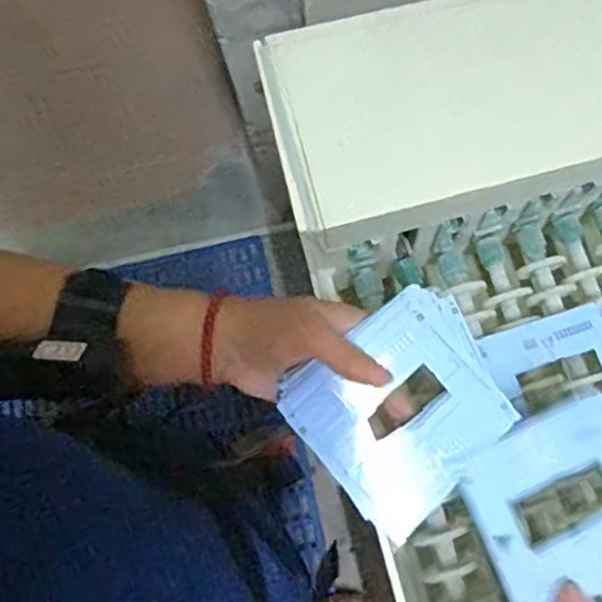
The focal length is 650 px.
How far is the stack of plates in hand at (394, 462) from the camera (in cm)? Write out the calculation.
Opposite edges: (319, 462), (474, 338)
Real size ≈ 12.5 cm
Apparent size = √((474 - 319)² + (462 - 338)²) = 198 px
Depth = focal length × real size / apparent size = 650 × 12.5 / 198 = 41.0 cm
